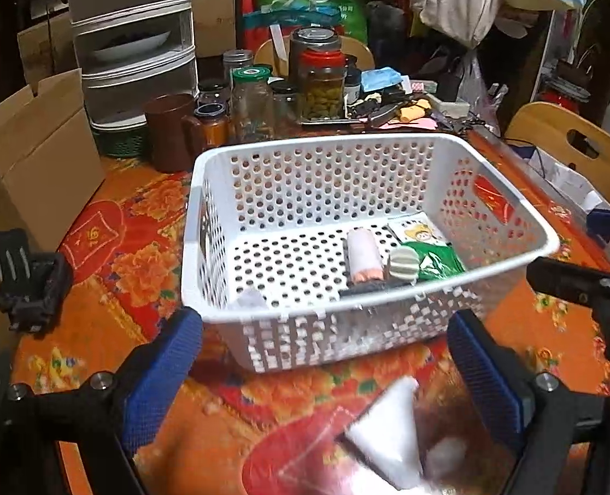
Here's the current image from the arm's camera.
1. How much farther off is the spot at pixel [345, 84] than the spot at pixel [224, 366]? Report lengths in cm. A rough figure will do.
35 centimeters
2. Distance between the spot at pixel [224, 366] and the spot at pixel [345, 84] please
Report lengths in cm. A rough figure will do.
59 centimeters
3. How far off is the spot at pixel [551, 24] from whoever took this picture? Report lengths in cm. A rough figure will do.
137 centimeters
